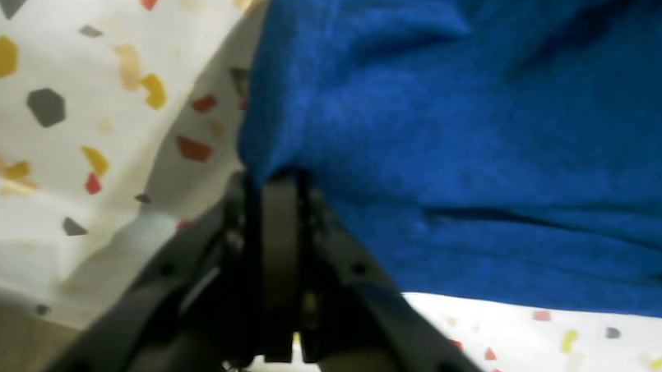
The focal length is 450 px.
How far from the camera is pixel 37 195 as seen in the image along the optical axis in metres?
0.158

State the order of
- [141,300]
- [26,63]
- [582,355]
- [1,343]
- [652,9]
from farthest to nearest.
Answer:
[1,343] > [582,355] > [652,9] > [26,63] > [141,300]

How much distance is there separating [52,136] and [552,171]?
194mm

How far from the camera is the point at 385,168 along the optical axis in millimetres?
174

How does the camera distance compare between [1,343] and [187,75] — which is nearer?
[187,75]

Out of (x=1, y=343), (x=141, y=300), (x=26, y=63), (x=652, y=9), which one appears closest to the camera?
(x=141, y=300)

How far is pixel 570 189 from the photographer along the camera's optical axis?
0.621 ft

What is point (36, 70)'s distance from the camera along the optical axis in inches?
6.22

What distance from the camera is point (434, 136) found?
7.05 inches

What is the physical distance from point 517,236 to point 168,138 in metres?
0.146

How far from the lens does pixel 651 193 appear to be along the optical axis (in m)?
0.195

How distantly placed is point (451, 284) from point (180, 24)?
150 mm

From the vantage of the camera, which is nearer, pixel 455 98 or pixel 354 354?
pixel 354 354

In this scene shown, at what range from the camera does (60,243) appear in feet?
0.518

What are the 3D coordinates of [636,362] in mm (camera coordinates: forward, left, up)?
(230, -146, -86)

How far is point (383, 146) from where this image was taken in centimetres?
17.1

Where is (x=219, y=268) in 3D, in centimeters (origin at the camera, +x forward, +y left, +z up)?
(8.6, 2.2, -1.6)

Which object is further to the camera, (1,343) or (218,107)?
(1,343)

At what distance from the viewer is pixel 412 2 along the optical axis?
6.78 inches

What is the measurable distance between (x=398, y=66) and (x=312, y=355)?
113 mm

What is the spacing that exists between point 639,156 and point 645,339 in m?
0.100

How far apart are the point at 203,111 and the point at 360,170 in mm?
65

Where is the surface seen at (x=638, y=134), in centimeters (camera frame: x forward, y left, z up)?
(19.2, -11.7, 1.9)
